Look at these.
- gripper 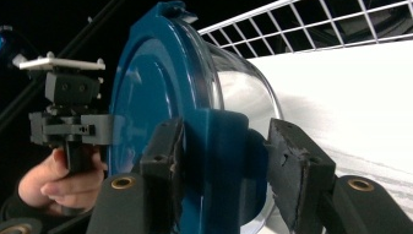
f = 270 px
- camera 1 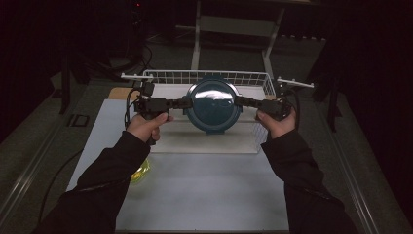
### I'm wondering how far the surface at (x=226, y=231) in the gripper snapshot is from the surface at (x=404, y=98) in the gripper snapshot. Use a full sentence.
The distance from the surface at (x=404, y=98) in the gripper snapshot to the surface at (x=226, y=231) in the gripper snapshot is 14.1 centimeters.

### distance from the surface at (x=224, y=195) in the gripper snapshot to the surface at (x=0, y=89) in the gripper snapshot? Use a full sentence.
distance from the surface at (x=224, y=195) in the gripper snapshot to the surface at (x=0, y=89) in the gripper snapshot is roughly 120.4 centimeters

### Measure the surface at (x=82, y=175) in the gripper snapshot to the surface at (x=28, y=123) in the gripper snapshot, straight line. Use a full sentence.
The direct distance between the surface at (x=82, y=175) in the gripper snapshot and the surface at (x=28, y=123) in the gripper snapshot works out to 94.5 centimeters.

